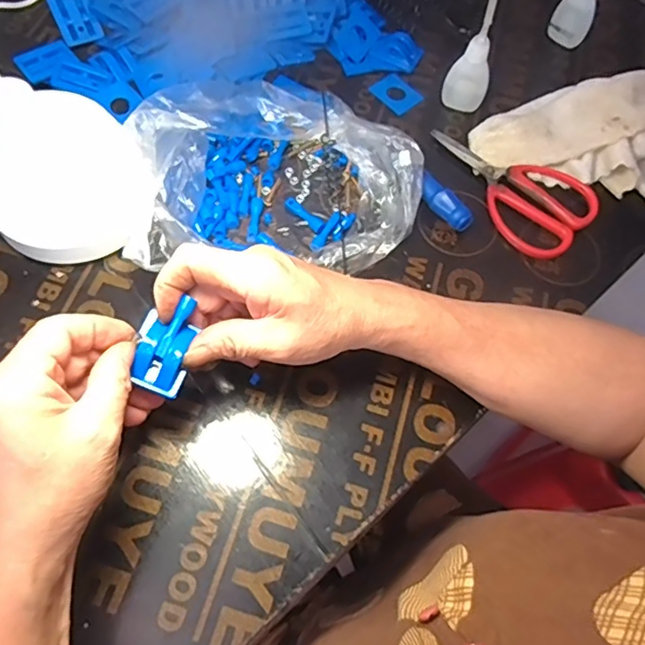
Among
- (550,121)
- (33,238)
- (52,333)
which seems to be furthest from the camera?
(550,121)

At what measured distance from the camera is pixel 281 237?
43.4 centimetres

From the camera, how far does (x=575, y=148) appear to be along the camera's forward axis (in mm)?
467

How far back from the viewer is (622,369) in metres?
0.345

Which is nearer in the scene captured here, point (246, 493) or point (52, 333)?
point (52, 333)

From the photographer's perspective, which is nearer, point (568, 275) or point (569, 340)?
point (569, 340)

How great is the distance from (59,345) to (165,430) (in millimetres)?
111

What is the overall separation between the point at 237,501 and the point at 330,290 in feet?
0.471

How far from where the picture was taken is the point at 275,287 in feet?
1.014

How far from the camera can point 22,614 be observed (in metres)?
0.242

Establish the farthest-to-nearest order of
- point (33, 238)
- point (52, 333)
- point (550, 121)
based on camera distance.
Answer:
1. point (550, 121)
2. point (33, 238)
3. point (52, 333)

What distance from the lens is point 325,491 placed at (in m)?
0.353

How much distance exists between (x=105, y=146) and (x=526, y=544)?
0.399m

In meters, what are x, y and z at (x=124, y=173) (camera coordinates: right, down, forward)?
(-0.152, -0.114, 0.430)

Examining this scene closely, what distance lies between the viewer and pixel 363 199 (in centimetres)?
44.9

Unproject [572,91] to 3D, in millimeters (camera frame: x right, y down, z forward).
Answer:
(213, -196, 477)

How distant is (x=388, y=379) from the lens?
15.27 inches

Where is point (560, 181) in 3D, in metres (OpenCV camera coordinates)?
(0.199, -0.118, 0.469)

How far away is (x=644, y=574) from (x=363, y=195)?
0.315 meters

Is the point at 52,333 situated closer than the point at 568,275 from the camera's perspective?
Yes

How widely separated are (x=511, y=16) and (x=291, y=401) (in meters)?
0.458

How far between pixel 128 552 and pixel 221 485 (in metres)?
0.065

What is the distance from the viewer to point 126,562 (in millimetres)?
329
